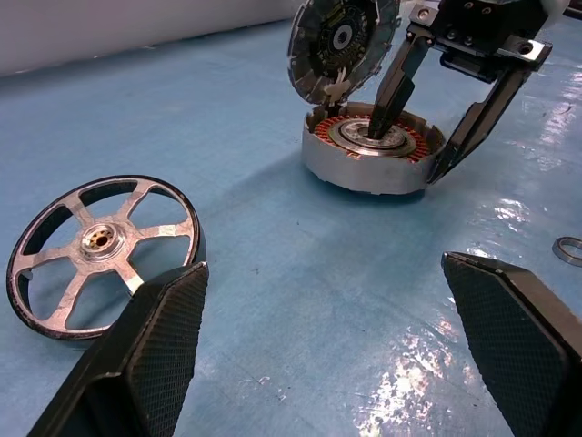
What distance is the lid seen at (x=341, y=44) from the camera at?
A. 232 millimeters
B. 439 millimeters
A
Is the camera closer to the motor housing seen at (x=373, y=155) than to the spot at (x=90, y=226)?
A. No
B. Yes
A
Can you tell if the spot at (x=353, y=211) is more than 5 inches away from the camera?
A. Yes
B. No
A
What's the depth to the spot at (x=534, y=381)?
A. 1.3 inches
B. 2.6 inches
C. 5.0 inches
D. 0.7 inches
B
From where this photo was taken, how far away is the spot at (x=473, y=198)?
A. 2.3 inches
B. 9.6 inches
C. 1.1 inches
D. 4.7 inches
B
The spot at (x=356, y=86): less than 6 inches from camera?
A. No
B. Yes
A
